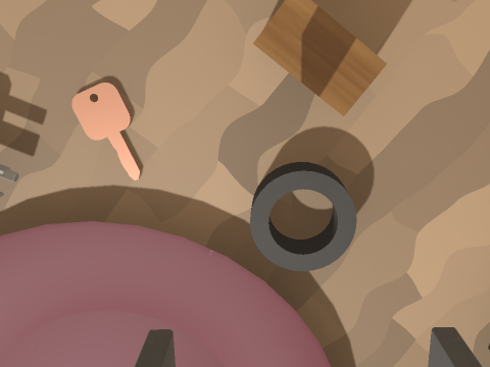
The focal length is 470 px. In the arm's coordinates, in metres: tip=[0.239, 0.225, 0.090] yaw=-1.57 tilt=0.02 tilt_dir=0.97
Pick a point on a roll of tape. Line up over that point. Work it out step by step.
Roll of tape: at (311, 247)
Going straight down, the gripper lands at: (287, 227)
Error right in the picture ≈ 0.011 m
Error up in the picture ≈ -0.005 m
Picture right, in the arm's axes = (cos(yaw), sin(yaw)) = (cos(-1.57), sin(-1.57)) = (0.001, -1.000)
Picture up, in the arm's axes = (-sin(yaw), cos(yaw)) = (1.000, 0.001)
Move = error right * picture right + error up * picture up = 0.011 * (0.001, -1.000) + (-0.005) * (1.000, 0.001) = (-0.005, -0.011) m
Goal = tip + move = (0.239, 0.225) + (-0.005, -0.011) = (0.234, 0.214) m
Distance to move = sqrt((-0.005)^2 + (-0.011)^2) = 0.012 m
Lined up before moving (within 0.02 m)? 0.012 < 0.02, so yes
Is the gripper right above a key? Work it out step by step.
Key: at (107, 120)
Going straight down, the gripper lands at: (287, 227)
Error right in the picture ≈ -0.085 m
Error up in the picture ≈ 0.055 m
Picture right, in the arm's axes = (cos(yaw), sin(yaw)) = (cos(-1.57), sin(-1.57)) = (0.001, -1.000)
Picture up, in the arm's axes = (-sin(yaw), cos(yaw)) = (1.000, 0.001)
Move = error right * picture right + error up * picture up = -0.085 * (0.001, -1.000) + 0.055 * (1.000, 0.001) = (0.055, 0.085) m
Goal = tip + move = (0.239, 0.225) + (0.055, 0.085) = (0.294, 0.310) m
Distance to move = sqrt(0.055^2 + 0.085^2) = 0.101 m
Lined up (within 0.02 m)? 0.101 >= 0.02, so no
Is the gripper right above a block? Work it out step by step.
Block: at (320, 53)
Going straight down, the gripper lands at: (287, 227)
Error right in the picture ≈ 0.012 m
Error up in the picture ≈ 0.085 m
Picture right, in the arm's axes = (cos(yaw), sin(yaw)) = (cos(-1.57), sin(-1.57)) = (0.001, -1.000)
Picture up, in the arm's axes = (-sin(yaw), cos(yaw)) = (1.000, 0.001)
Move = error right * picture right + error up * picture up = 0.012 * (0.001, -1.000) + 0.085 * (1.000, 0.001) = (0.085, -0.012) m
Goal = tip + move = (0.239, 0.225) + (0.085, -0.012) = (0.324, 0.213) m
Distance to move = sqrt(0.085^2 + (-0.012)^2) = 0.086 m
Lined up (within 0.02 m)? 0.086 >= 0.02, so no
